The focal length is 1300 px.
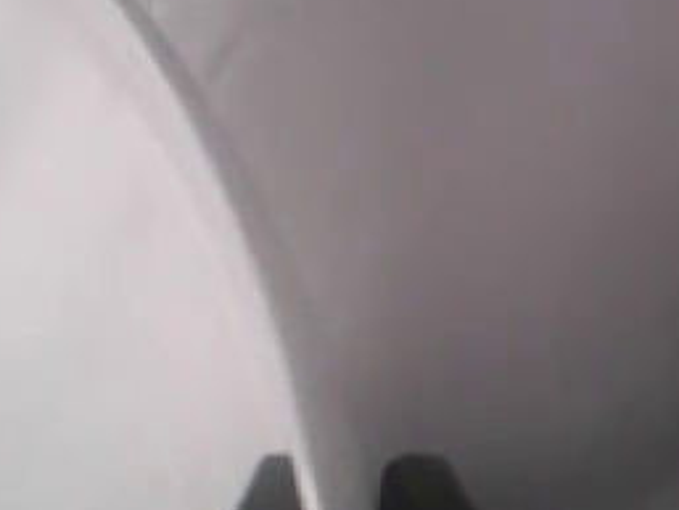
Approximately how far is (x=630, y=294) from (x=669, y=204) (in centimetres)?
4.2

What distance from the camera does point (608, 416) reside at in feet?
1.73

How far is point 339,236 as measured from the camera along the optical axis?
18.67 inches

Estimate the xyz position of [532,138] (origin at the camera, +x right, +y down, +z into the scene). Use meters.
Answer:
(0.066, -0.040, 0.446)

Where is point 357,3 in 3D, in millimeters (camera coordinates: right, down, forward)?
(6, -80, 411)

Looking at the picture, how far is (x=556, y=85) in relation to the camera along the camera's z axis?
1.420 ft

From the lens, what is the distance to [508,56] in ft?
1.40

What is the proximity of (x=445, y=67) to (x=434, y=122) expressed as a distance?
0.88 inches

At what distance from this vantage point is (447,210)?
465mm

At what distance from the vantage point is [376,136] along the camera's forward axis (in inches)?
17.52

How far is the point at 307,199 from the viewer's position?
464 millimetres

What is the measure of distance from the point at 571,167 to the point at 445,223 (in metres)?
0.05

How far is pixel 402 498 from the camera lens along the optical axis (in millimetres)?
108

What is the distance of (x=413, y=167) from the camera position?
45.4 centimetres

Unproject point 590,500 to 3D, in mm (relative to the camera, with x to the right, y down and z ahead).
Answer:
(105, 103, 554)

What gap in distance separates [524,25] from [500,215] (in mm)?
78
